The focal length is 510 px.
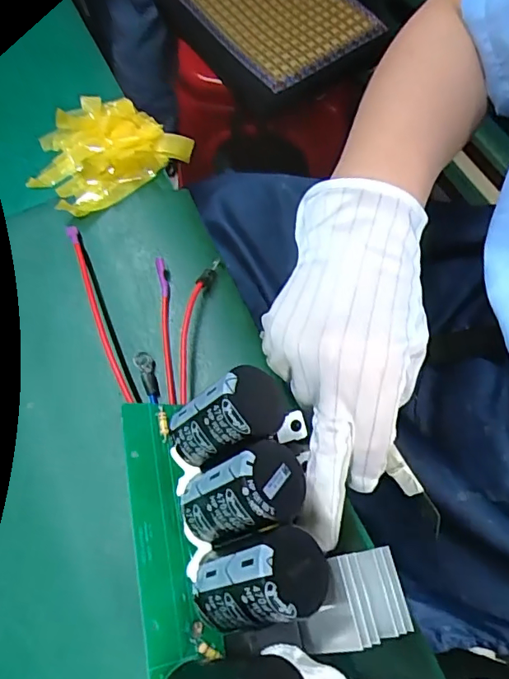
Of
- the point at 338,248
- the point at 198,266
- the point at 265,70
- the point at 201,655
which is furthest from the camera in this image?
the point at 265,70

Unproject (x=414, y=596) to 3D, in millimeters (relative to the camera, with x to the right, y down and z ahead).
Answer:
(141, 225, 444)

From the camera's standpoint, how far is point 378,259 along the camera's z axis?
0.841ft

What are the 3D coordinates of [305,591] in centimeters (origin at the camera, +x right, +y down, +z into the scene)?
(2.0, 9.7, 19.6)

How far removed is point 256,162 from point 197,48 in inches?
7.75

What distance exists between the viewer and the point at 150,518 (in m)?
0.23

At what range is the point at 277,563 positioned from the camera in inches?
7.70

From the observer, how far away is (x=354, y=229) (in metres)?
0.26

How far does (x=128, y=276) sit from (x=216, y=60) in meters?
0.55

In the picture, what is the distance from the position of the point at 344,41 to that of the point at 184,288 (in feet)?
1.98

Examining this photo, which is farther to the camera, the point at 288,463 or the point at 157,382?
the point at 157,382

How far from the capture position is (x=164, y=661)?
20.5 cm

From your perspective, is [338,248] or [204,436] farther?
[338,248]

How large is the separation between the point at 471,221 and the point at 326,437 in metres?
0.26

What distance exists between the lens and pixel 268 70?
28.03 inches

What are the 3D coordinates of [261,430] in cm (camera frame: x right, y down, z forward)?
(0.3, 4.0, 22.4)

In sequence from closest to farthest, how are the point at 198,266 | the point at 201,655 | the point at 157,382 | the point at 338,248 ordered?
1. the point at 201,655
2. the point at 338,248
3. the point at 157,382
4. the point at 198,266

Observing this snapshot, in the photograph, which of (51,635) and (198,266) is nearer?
(51,635)

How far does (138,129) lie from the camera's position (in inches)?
14.85

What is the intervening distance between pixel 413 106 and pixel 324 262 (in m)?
0.14

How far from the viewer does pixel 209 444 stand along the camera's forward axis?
23.5 centimetres

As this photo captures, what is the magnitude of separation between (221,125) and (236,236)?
0.51 meters

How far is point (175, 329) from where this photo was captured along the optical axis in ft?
1.11
